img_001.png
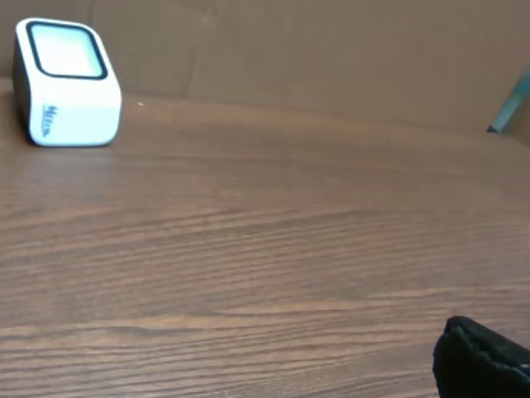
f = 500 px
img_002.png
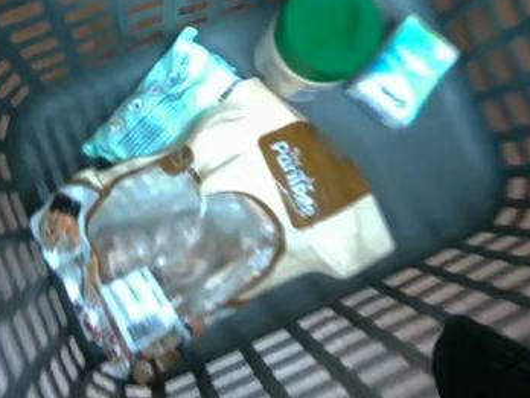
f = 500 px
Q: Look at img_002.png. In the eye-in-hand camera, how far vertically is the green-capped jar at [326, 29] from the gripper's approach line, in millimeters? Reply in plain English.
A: 7 millimeters up.
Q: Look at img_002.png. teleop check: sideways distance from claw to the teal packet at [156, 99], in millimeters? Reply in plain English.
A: Maybe 33 millimeters left.
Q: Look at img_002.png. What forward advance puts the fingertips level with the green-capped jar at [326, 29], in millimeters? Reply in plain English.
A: 257 millimeters more.
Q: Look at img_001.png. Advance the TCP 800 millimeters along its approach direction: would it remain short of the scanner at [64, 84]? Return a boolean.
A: false
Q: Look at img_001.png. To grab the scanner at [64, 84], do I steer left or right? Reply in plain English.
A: Looks like left.
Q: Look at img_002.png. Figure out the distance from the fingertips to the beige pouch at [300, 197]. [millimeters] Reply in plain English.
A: 242 millimeters, roughly.
